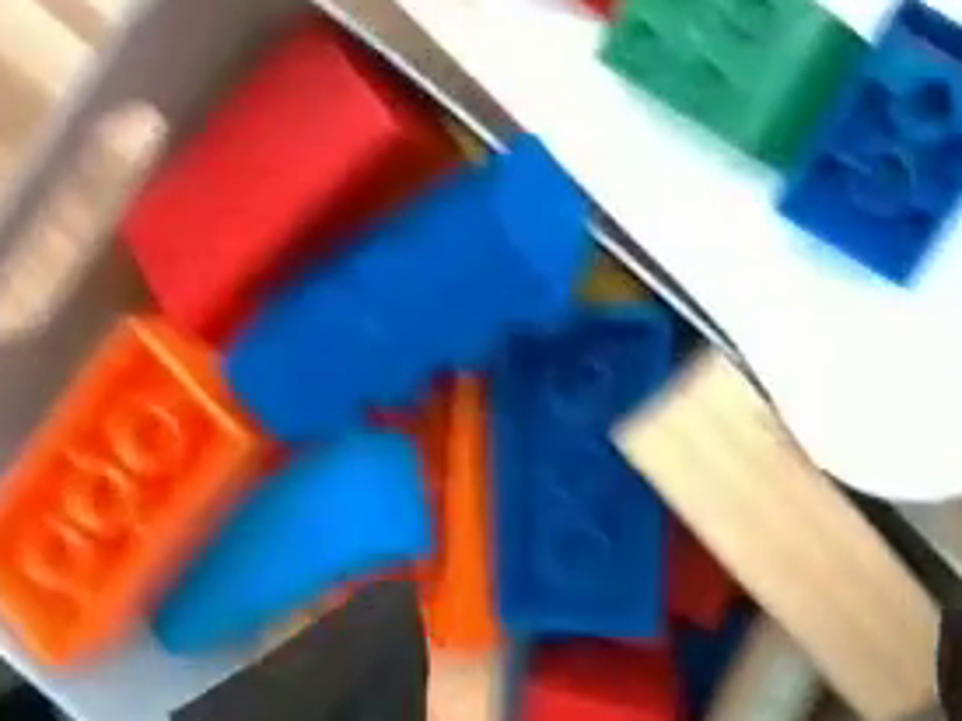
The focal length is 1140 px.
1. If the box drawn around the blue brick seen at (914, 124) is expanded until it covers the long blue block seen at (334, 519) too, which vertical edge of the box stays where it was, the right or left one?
right
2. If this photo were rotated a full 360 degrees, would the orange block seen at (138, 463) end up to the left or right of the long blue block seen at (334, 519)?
left
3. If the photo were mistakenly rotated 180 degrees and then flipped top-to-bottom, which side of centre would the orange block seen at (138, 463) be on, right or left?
right
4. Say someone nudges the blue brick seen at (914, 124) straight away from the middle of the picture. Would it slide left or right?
right
